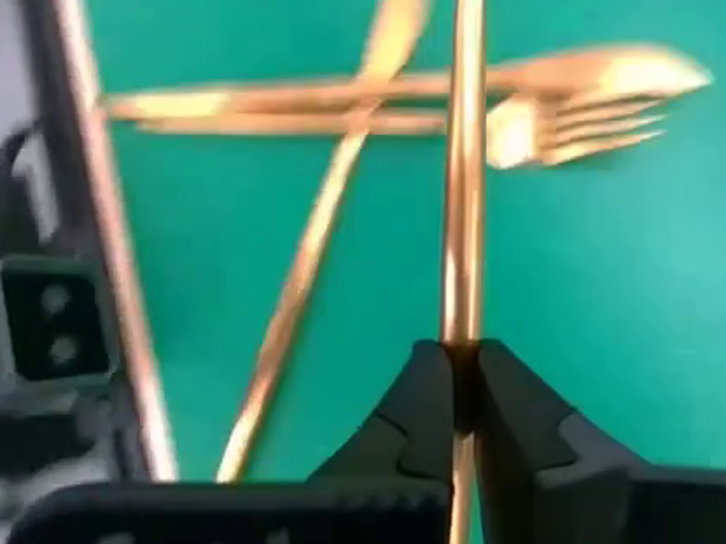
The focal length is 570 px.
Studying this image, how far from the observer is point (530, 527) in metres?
0.059

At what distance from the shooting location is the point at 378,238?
0.196 meters

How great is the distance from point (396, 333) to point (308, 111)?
85 mm

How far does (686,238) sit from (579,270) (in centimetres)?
3.4

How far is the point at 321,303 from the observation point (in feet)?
0.658

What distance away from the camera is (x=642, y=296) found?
17.4cm

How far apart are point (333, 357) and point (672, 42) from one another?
152mm

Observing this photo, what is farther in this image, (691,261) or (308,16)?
(308,16)

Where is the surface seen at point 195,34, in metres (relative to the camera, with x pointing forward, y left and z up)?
(0.222, 0.064, 0.092)

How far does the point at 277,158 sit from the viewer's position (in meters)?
0.208

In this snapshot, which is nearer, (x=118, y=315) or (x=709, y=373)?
(x=709, y=373)

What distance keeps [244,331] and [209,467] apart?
51mm

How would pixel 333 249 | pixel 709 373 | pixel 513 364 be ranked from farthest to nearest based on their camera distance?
pixel 333 249
pixel 709 373
pixel 513 364

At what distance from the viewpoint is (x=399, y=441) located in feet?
0.219

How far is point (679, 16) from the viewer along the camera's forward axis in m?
0.175

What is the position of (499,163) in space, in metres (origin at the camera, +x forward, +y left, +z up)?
(0.187, -0.046, 0.036)

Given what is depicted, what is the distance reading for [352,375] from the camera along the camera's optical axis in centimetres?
19.6

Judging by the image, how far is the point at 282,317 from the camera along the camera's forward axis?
0.204m

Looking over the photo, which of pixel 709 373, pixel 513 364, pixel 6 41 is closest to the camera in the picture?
pixel 513 364

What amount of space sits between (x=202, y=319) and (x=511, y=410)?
0.520ft

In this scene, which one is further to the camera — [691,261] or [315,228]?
[315,228]

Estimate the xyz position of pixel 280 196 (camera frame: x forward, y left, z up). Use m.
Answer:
(0.207, 0.029, 0.027)

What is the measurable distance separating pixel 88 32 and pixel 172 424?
0.524ft
